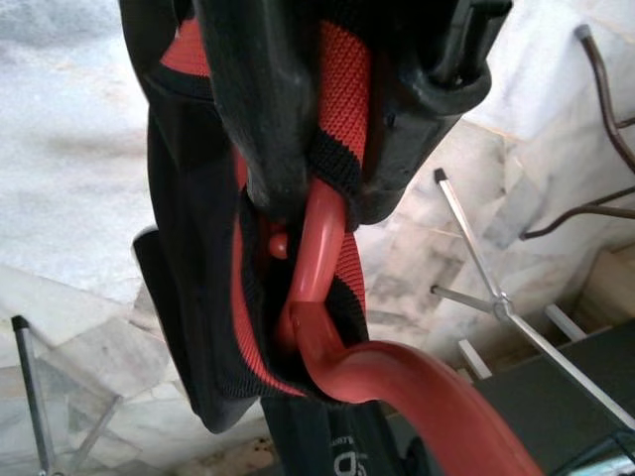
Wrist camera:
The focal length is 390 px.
camera depth of the red-and-black collar near <342, 110> (meters): 0.061
the surface at <112, 64> range from camera (meters): 0.683
the surface at <23, 132> depth estimate (meters): 0.701
range to the surface at <48, 268> (meters): 0.877
depth at the surface at <41, 223> (meters): 0.812
distance from the red-and-black collar near <342, 110> to the surface at <23, 132> (meters): 0.850
distance between the surface at <274, 342> and the surface at <383, 236> (meters): 1.041
estimated depth of the surface at <383, 236> (meters): 1.106
